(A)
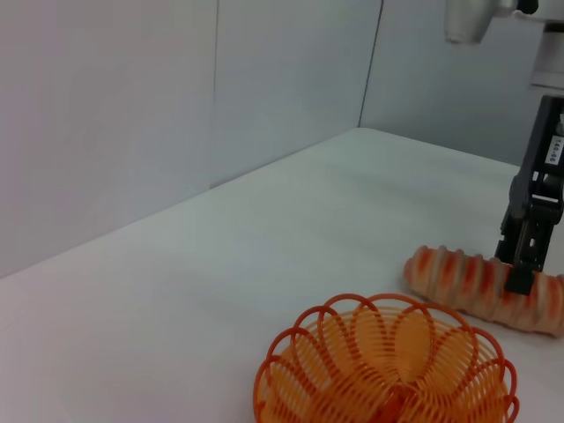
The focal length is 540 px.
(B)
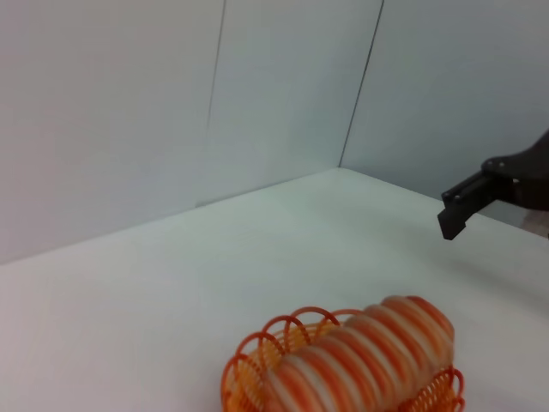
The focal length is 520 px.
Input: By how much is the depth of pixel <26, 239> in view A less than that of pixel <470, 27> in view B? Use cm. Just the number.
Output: 36.9
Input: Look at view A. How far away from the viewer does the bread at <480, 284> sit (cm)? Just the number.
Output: 41.9
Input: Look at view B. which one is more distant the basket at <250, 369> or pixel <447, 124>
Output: pixel <447, 124>
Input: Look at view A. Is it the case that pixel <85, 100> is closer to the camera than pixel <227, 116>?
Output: yes
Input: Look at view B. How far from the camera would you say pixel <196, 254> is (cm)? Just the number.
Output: 52.0
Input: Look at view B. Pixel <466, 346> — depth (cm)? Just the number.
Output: 45.8
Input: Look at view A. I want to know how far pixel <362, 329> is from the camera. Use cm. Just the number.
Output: 36.5
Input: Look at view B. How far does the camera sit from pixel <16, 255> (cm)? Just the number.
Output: 44.5
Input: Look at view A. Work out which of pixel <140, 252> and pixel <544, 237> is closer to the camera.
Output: pixel <544, 237>
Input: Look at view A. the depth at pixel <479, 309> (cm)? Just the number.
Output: 42.1
